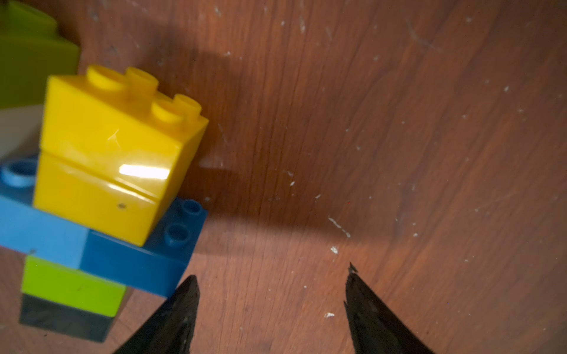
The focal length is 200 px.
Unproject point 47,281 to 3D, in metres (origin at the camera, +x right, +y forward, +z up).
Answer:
(-0.081, 0.069, -0.035)

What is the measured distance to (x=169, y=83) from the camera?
7.4cm

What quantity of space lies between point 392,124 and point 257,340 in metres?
0.156

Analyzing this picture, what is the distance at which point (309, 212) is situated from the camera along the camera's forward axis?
3.95 inches

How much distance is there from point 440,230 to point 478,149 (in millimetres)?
44

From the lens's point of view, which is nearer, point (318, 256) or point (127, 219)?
point (127, 219)

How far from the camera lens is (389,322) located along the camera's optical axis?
67mm

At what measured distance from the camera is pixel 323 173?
0.092 metres

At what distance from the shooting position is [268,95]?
0.078m

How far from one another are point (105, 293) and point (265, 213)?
2.65 inches

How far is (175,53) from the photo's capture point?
7.0 centimetres

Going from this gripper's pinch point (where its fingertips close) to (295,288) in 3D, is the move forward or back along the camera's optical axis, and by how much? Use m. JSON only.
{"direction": "forward", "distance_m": 0.027}

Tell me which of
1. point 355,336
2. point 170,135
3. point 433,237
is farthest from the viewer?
point 433,237

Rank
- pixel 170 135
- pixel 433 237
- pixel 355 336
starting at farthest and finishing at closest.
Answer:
pixel 433 237 > pixel 355 336 > pixel 170 135

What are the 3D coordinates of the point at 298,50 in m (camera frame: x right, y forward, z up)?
(0.008, 0.072, 0.042)

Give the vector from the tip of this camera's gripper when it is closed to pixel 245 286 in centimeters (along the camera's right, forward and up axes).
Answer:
(-2.0, 2.4, -1.2)

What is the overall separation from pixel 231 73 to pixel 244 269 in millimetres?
94

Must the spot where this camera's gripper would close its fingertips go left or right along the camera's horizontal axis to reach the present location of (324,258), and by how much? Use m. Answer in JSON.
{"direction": "right", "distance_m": 0.026}

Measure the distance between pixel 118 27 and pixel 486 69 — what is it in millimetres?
137

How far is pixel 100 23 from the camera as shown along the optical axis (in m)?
0.065

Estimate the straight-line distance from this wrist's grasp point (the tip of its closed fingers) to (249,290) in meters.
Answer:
0.034

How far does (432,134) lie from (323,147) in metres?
0.049

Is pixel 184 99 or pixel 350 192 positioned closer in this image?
pixel 184 99

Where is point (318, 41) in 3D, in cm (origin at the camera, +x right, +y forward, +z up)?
(1.5, 7.1, 4.5)

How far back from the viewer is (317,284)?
122mm

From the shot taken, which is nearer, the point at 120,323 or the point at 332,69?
the point at 332,69

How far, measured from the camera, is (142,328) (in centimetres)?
6.3
